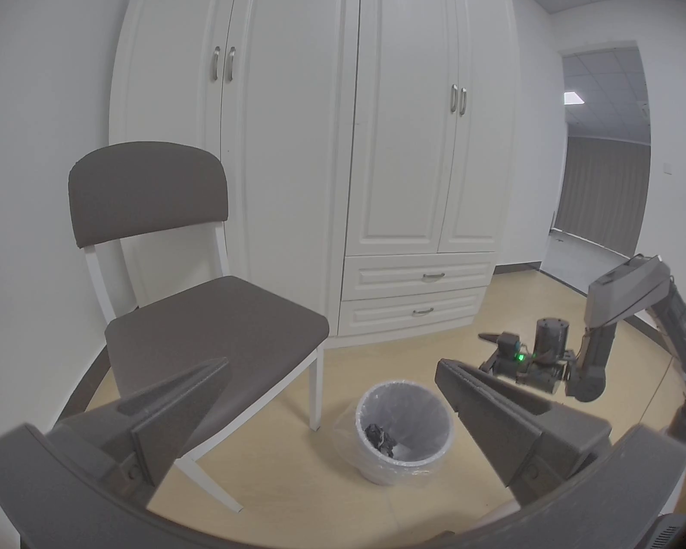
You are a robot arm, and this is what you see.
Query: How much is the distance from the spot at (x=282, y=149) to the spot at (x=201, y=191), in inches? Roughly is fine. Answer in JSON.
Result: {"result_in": 10}
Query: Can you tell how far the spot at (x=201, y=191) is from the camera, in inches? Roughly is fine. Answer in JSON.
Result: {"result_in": 19}
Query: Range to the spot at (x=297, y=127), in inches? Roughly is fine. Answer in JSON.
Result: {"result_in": 22}
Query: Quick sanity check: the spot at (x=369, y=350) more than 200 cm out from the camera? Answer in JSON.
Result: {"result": false}
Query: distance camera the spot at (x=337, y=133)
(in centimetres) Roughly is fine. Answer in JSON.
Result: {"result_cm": 60}
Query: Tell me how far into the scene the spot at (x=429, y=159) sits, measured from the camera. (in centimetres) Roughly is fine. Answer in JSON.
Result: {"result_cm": 71}
